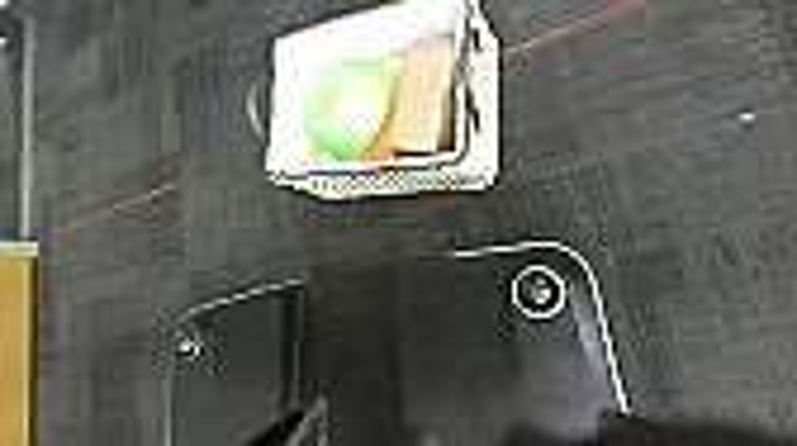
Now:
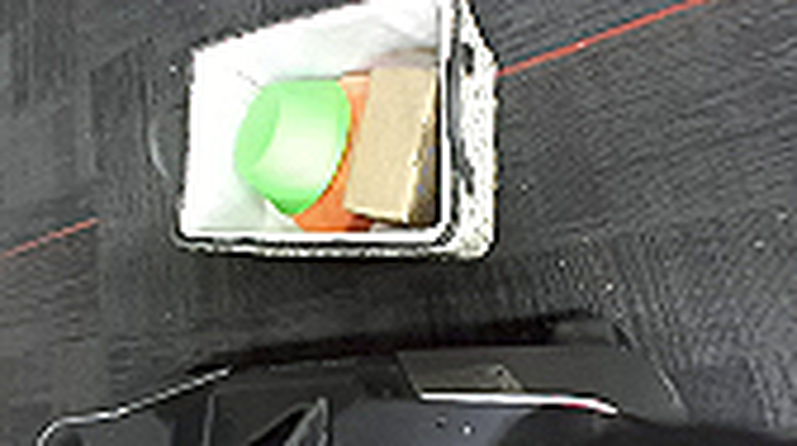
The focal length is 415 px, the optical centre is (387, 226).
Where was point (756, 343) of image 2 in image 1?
[679, 233]
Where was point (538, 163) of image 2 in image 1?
[530, 117]
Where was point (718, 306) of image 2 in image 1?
[655, 209]
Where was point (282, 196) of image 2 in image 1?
[339, 145]
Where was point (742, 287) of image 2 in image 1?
[671, 195]
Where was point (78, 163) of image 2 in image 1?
[162, 138]
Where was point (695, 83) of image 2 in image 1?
[639, 55]
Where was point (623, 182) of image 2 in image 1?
[590, 128]
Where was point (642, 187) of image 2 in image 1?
[603, 130]
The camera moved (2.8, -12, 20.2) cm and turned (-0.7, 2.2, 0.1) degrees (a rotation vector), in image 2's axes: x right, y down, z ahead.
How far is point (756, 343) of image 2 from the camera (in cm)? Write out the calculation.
Match in image 1: (679, 233)
Lens distortion: small
Corrected for the turn = (679, 233) rotated by (0.7, -2.2, -0.1) degrees = (656, 227)
Shift in y = 227 - 343 = -116 px
Pixels from centre = 227 - 226 = 1 px
Depth = (focal length * move down - pixels from centre * move ahead) / shift = (415 * (-12) - 1 * 20.2) / (-116) = (-4980 - 20.2) / (-116) = -5000.2 / (-116) = 43.1 cm
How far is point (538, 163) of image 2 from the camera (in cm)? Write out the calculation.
Match in image 1: (530, 117)
Lens distortion: small
Corrected for the turn = (530, 117) rotated by (0.7, -2.2, -0.1) degrees = (513, 113)
Shift in y = 113 - 163 = -50 px
Pixels from centre = 113 - 226 = -113 px
Depth = (focal length * move down - pixels from centre * move ahead) / shift = (415 * (-12) - (-113) * 20.2) / (-50) = (-4980 - (-2282.6)) / (-50) = -2697.4 / (-50) = 53.9 cm
